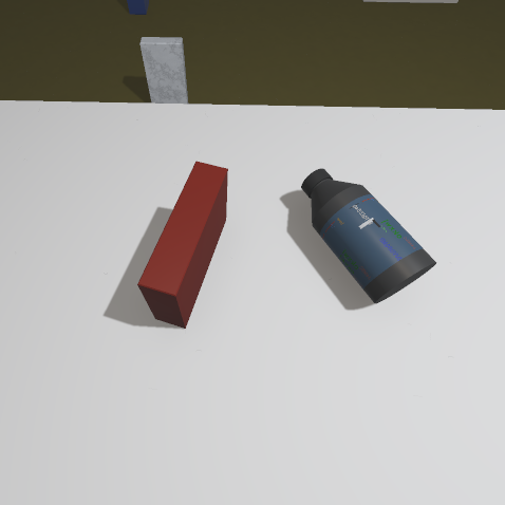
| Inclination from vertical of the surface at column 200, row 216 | 89 deg |
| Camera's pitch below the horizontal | 61 deg |
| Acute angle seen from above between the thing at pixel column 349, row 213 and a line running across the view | 59 deg |
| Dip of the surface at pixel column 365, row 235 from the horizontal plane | 33 deg |
